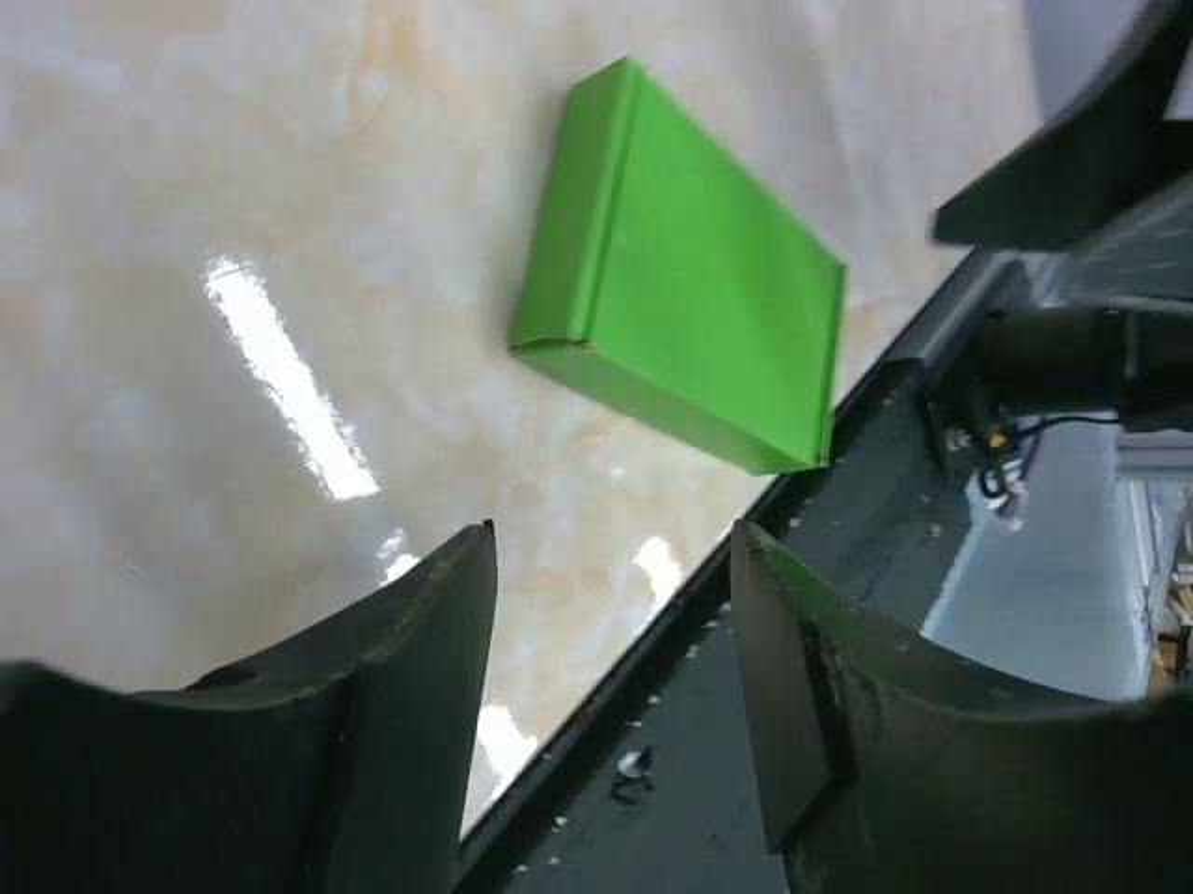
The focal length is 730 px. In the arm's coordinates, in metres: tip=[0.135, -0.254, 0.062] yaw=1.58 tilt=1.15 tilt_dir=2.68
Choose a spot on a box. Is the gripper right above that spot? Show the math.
Box: pixel (681, 302)
Where the gripper would land: (468, 535)
Offset right in the picture: about 0.054 m
Offset up in the picture: about 0.066 m
Picture right, in the arm's axes = (cos(yaw), sin(yaw)) = (cos(1.58), sin(1.58)) = (-0.009, 1.000)
Picture up, in the arm's axes = (-sin(yaw), cos(yaw)) = (-1.000, -0.009)
Move = offset right * picture right + offset up * picture up = 0.054 * (-0.009, 1.000) + 0.066 * (-1.000, -0.009) = (-0.066, 0.053) m
Goal = tip + move = (0.135, -0.254) + (-0.066, 0.053) = (0.069, -0.201) m
Length of the move = sqrt((-0.066)^2 + 0.053^2) = 0.085 m
Lined up (within 0.02 m)? 0.085 >= 0.02, so no
